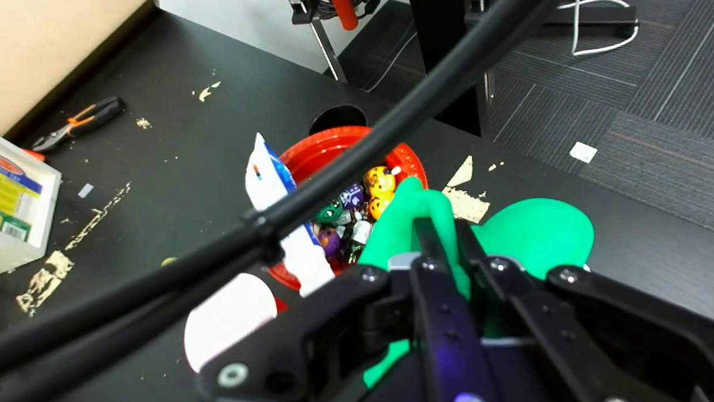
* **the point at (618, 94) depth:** 1.26 m
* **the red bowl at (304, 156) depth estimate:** 0.44 m
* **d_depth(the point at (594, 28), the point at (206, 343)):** 1.07 m
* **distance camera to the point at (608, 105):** 1.25 m
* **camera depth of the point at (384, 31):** 1.72 m
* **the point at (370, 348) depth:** 0.12 m
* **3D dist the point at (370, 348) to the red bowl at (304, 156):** 0.33 m
